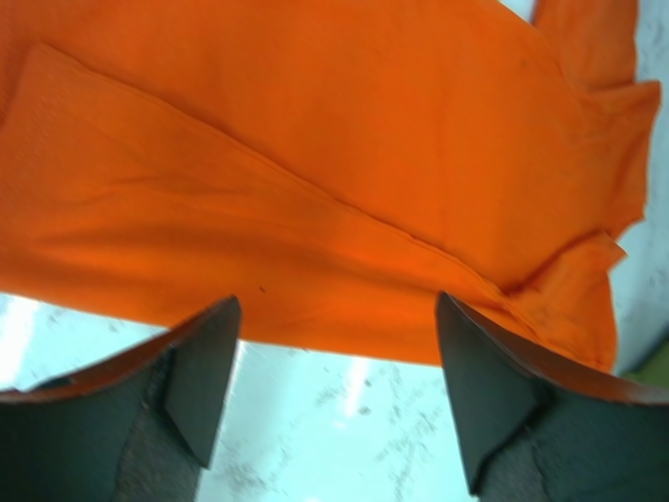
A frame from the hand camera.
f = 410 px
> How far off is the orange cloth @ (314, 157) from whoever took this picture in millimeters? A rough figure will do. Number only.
289
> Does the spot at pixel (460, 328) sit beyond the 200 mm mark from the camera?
no
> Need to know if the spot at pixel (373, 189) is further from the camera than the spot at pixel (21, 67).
yes
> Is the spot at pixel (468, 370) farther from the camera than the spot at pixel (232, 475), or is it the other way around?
spot at pixel (232, 475)
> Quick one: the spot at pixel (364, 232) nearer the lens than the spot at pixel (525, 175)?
yes
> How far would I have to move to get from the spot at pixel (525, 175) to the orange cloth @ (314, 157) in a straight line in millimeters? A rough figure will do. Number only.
221
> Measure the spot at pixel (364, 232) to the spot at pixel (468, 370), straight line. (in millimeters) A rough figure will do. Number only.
212
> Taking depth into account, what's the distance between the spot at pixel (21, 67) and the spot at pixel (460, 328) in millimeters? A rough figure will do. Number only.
247
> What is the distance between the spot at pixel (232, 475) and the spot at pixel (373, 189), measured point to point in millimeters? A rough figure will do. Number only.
239
